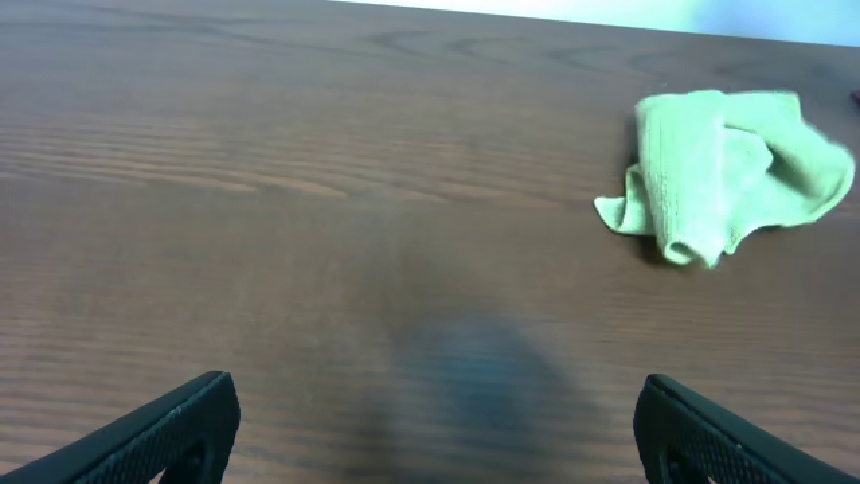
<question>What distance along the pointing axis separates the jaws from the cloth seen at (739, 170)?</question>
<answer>21.9 centimeters.</answer>
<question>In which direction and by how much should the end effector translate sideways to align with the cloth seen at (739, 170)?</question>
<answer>21.1 centimeters to the right.</answer>
